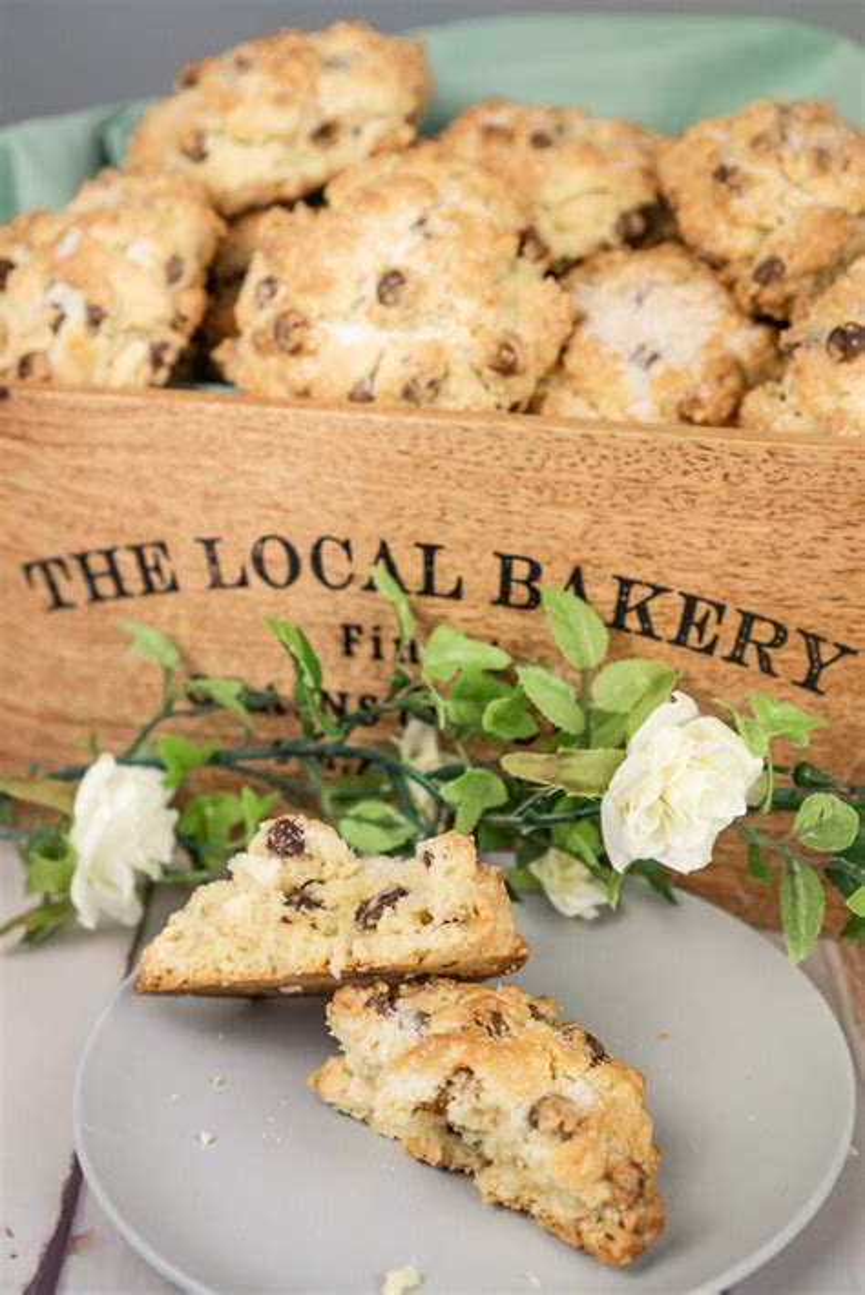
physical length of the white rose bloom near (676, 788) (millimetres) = 37
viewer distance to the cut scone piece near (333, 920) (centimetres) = 49.4
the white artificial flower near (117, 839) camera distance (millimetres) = 559
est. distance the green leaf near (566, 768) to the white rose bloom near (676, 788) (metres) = 0.029
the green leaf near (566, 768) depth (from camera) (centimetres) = 51.6
